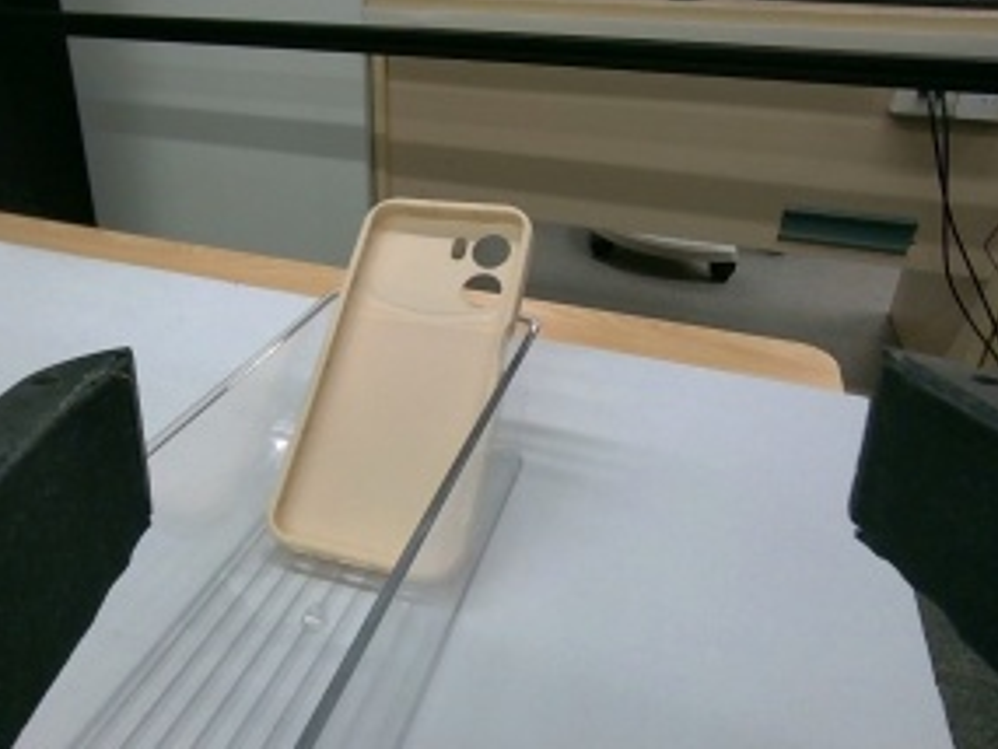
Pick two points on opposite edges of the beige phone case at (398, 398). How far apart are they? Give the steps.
Real span ≈ 16.8 cm
Opposite edges: (345, 561), (462, 205)
Apparent span = √((462 - 345)² + (561 - 205)²) = 375 px
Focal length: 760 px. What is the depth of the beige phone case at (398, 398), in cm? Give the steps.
Distance = focal length × real span / apparent span = 760 × 16.8 / 375 = 34.0 cm
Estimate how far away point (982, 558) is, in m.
0.075
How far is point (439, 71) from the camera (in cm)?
149.1
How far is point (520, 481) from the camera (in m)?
0.346
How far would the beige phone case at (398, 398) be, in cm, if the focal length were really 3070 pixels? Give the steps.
Distance = focal length × real span / apparent span = 3070 × 16.8 / 375 = 137.5 cm
